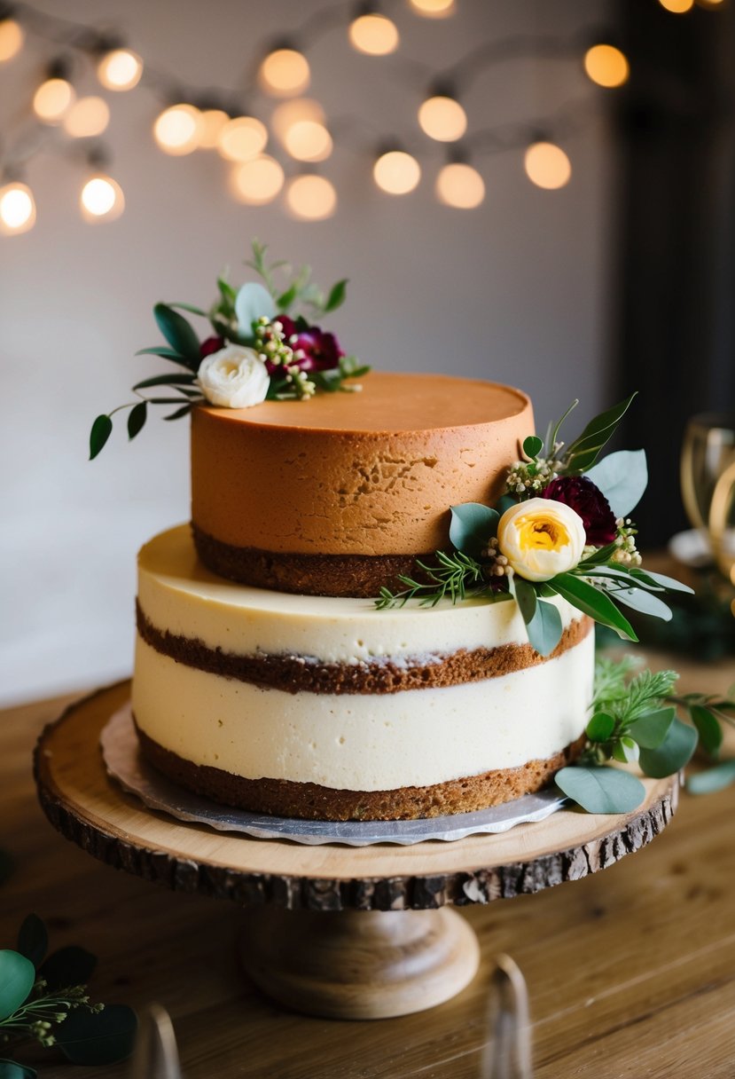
I need the length of the wood slice cake stand at pixel (329, 889). Give it in inches. Roughly is fine. Answer: It's about 10 inches long.
The floral arrangement on cake top at pixel (245, 349): how long in inches? Roughly is fine. Answer: Roughly 5 inches.
How far is the silver foil doily at pixel (291, 828) from me, looking through this camera in inches? Roughly is fine. Answer: 30 inches, roughly.
distance from the silver foil doily at pixel (291, 828) to the wood slice cake stand at pixel (329, 889) in inches? Roughly is fine. Answer: The distance is about 2 inches.
Measure the silver foil doily at pixel (291, 828) for me, longest side. Give it in inches. Roughly is fine. Answer: Looks like 8 inches.
